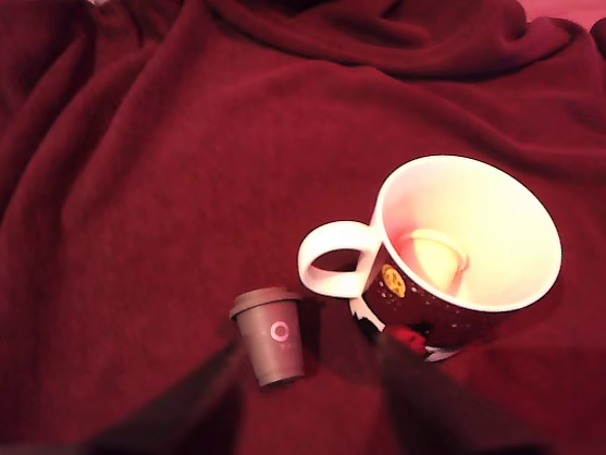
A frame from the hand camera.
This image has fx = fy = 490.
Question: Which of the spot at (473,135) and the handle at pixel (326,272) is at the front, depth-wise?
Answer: The handle at pixel (326,272)

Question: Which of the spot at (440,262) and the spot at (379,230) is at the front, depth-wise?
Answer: The spot at (379,230)

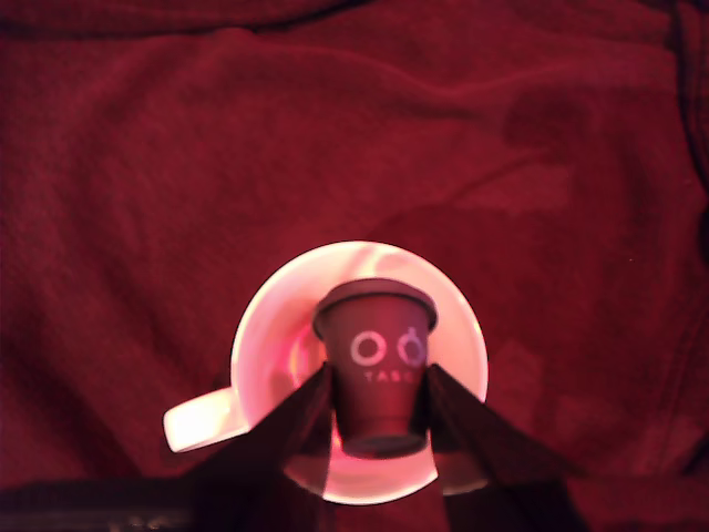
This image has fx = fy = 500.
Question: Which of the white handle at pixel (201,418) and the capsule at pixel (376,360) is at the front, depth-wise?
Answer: The capsule

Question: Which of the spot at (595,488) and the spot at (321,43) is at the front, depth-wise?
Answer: The spot at (595,488)

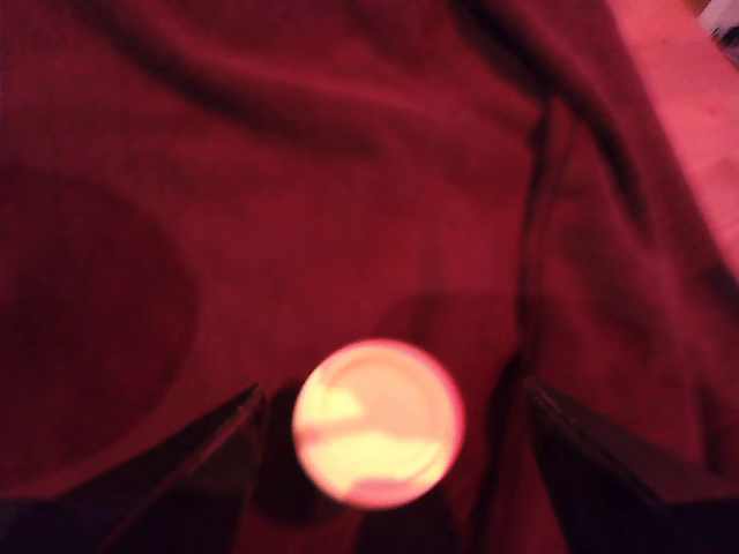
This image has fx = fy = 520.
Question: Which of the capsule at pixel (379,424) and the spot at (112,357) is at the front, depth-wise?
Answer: The capsule at pixel (379,424)

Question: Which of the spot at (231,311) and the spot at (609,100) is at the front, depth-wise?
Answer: The spot at (231,311)

